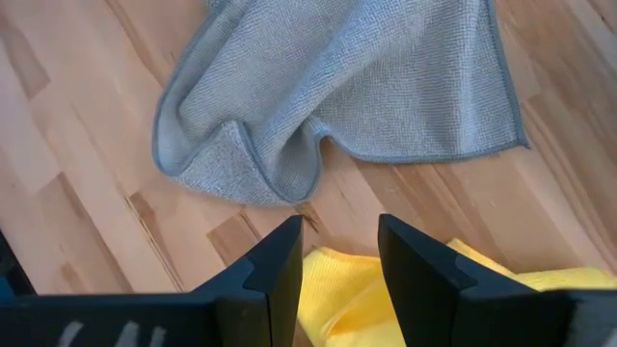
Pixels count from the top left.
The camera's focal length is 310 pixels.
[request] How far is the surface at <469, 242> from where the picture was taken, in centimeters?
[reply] 21.4 cm
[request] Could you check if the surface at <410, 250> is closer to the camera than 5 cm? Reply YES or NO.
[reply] NO
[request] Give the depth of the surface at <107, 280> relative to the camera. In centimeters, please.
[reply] 27.3 cm
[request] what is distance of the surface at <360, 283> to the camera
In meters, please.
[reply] 0.217 m
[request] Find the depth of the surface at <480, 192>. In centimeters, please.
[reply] 21.2 cm
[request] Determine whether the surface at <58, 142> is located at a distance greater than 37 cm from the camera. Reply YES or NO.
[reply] NO
